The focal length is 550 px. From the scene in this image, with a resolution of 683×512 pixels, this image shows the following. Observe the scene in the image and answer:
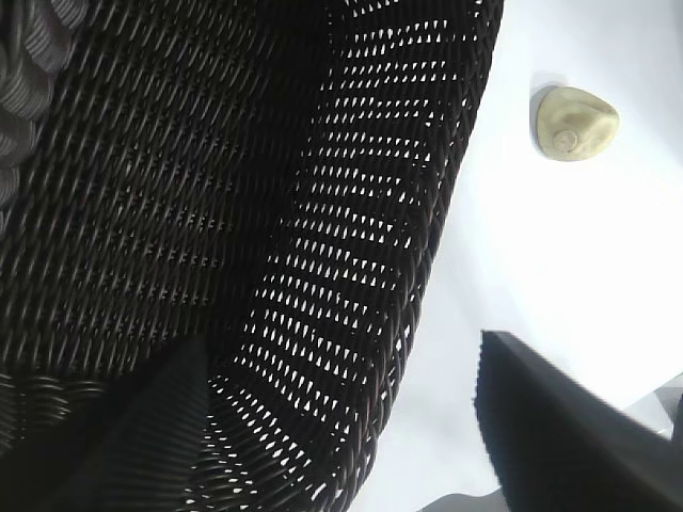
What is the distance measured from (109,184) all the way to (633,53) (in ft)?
1.589

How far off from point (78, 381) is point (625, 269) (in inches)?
20.20

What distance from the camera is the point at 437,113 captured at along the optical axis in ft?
0.866

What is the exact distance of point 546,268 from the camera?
48.8 cm

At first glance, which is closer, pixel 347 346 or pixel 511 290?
pixel 347 346

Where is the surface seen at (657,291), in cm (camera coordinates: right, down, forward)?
(34.2, 5.5, 61.2)

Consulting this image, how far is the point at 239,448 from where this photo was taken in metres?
0.262

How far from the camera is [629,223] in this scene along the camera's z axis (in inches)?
22.00

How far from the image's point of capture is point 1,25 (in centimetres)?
22.0

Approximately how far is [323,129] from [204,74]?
7.2 cm

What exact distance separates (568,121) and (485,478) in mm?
304

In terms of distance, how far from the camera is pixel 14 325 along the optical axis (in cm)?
24.9

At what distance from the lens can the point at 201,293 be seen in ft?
0.980

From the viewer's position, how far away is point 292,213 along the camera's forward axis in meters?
0.317

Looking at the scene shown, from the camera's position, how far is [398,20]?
0.967ft

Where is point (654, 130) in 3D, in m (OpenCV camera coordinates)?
(0.312, -0.113, 0.565)

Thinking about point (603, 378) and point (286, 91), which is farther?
point (603, 378)

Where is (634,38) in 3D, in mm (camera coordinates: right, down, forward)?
(268, -190, 521)

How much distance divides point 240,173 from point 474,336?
0.240 m

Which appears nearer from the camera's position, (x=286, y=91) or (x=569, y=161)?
(x=286, y=91)

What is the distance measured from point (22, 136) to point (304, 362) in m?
0.165
